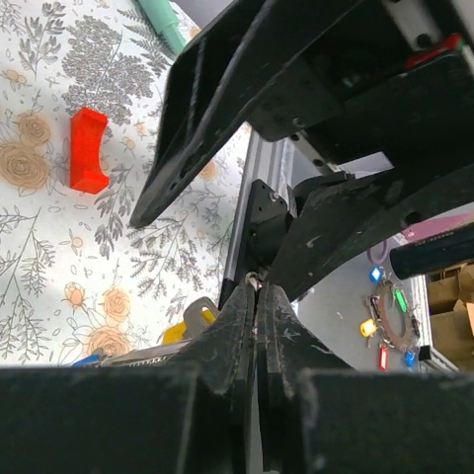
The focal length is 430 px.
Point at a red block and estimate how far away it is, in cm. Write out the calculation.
Position in the image: (89, 182)
Edge pixels: (88, 191), (90, 109)
Size in pixels = sqrt((90 - 88)^2 + (191 - 109)^2) = 82 px
Real size: about 7.9 cm
Depth = focal length * real size / size in pixels = 430 * 7.9 / 82 = 41.4 cm
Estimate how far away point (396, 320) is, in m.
0.794
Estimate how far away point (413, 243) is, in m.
0.860
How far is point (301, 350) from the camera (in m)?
0.087
